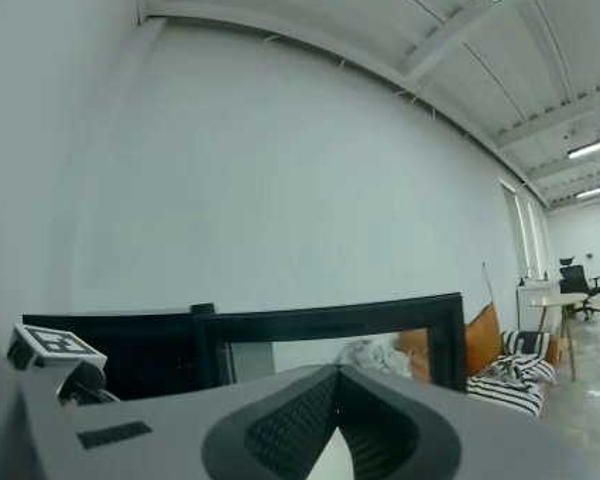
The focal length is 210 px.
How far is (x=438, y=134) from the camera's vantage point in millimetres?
1553

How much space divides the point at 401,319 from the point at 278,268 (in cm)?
68.1

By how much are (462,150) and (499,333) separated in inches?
68.68

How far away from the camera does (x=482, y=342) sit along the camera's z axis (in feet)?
2.899

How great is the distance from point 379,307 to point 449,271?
1359 millimetres

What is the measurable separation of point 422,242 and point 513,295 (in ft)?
5.433

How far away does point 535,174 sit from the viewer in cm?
217.3

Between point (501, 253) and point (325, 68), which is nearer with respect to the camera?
point (325, 68)

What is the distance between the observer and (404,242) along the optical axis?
1119 millimetres

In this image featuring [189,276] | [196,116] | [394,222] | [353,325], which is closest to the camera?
[353,325]

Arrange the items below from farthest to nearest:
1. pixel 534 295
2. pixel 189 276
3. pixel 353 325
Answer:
pixel 534 295 > pixel 189 276 > pixel 353 325

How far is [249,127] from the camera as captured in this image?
96.8cm

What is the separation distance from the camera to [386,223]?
1.101 metres

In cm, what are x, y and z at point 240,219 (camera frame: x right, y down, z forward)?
(-23.6, -8.2, 86.1)

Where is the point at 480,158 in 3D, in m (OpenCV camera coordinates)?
(1.979, -0.999, 1.829)

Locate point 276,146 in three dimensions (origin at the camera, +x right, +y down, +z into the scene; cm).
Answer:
(-12.1, -44.0, 99.1)

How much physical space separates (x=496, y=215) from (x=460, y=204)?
2.607 ft

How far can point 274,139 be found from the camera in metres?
0.996

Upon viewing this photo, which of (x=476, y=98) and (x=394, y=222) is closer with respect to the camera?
(x=394, y=222)

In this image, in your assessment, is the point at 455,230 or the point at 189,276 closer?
the point at 189,276

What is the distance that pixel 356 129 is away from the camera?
1194 millimetres

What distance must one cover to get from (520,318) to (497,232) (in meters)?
1.050

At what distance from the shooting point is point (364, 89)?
4.373 ft
